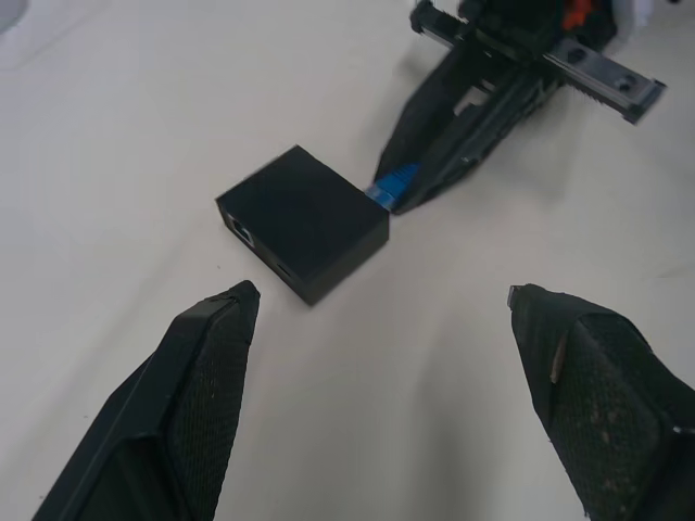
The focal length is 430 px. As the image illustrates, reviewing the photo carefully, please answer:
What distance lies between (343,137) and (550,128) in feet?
0.33

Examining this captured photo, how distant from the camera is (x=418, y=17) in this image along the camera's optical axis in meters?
0.20

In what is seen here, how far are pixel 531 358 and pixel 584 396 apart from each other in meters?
0.02

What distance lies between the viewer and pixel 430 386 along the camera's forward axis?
0.15 m

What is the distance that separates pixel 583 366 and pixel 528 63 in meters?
0.14

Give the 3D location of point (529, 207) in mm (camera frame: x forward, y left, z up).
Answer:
(188, -80, 24)

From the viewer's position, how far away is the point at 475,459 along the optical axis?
141 mm

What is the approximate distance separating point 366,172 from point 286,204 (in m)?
0.05

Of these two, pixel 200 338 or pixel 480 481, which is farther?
pixel 480 481

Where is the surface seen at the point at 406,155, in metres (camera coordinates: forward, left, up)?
(0.192, -0.027, 0.048)

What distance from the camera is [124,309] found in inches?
6.99

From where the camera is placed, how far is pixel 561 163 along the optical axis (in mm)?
199

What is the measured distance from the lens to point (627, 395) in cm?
6.1

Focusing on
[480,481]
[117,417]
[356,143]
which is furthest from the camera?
[356,143]

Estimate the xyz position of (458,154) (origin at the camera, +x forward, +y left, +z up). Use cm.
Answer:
(17.6, -4.6, 4.4)

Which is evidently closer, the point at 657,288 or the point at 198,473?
the point at 198,473

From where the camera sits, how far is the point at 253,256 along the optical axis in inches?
7.37

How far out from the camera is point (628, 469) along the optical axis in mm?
60

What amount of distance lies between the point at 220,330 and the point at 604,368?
0.06 m

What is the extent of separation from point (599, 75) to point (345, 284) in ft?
0.41

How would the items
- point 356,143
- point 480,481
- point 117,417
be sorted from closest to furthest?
point 117,417, point 480,481, point 356,143

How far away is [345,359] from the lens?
0.534 feet

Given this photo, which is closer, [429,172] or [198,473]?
[198,473]
